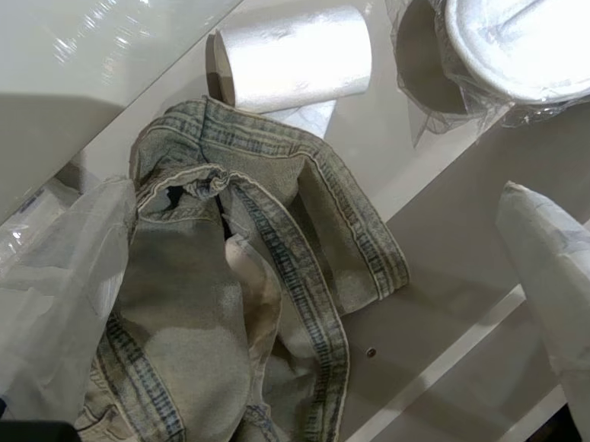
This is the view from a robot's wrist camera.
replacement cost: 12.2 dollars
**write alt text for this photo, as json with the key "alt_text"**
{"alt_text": "a crumpled, faded denim garment next to a white roll on a pale surface, with a plastic-wrapped white round object at the top right"}

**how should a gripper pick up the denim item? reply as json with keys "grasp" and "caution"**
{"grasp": "pinch a raised fold or thick seam of the fabric and lift slowly", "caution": "it's soft and floppy, so keep it from dragging nearby things along"}

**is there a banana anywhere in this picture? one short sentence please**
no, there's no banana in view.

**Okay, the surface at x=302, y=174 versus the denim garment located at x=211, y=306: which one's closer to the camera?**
The denim garment located at x=211, y=306, it seems.

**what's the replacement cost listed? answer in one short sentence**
the replacement cost is 12.2 dollars.

